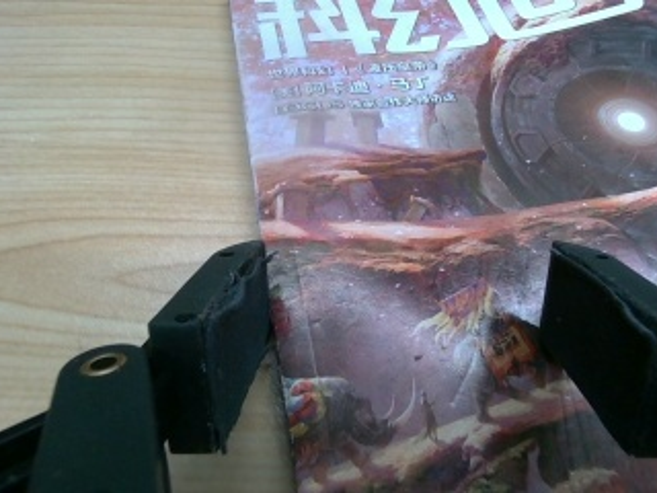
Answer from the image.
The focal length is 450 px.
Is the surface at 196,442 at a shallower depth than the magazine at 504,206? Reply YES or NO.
YES
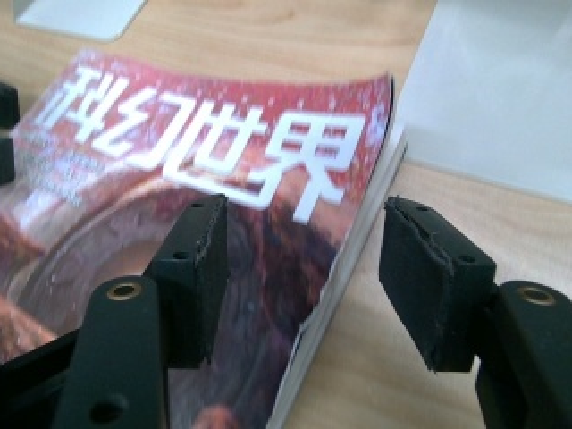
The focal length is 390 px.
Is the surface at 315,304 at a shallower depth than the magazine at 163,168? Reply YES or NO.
YES
